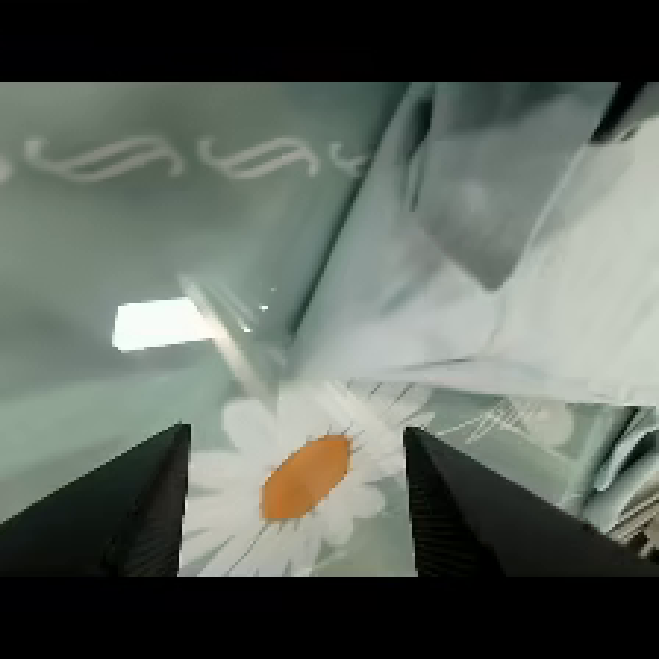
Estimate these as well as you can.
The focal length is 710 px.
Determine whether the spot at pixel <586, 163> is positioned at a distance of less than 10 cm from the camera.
no
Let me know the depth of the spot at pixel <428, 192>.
around 19.7 cm
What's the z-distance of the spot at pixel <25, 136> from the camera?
around 12.7 cm
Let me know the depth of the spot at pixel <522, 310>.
around 27.0 cm
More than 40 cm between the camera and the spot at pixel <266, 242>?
no
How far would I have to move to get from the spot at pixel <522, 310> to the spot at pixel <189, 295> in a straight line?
around 15.0 cm
